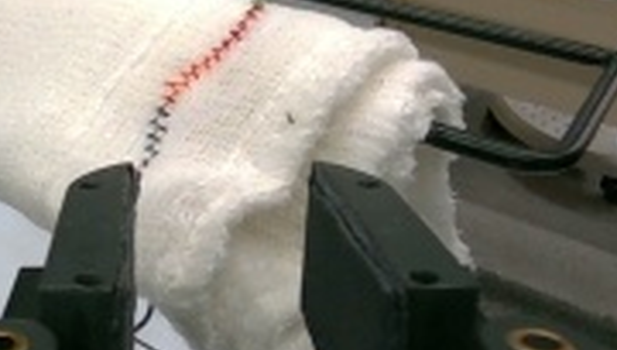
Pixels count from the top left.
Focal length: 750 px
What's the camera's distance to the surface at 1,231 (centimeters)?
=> Roughly 50.6 cm from the viewpoint.
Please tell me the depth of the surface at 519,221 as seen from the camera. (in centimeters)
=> About 168.2 cm.
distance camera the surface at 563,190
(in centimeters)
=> About 179.8 cm from the camera.
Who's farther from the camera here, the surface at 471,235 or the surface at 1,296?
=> The surface at 471,235, by depth.
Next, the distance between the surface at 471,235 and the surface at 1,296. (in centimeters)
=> Around 128.5 cm, point to point.
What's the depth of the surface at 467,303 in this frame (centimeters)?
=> I'd say 7.4 cm.
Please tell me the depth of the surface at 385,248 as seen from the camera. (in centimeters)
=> Its depth is about 7.9 cm.
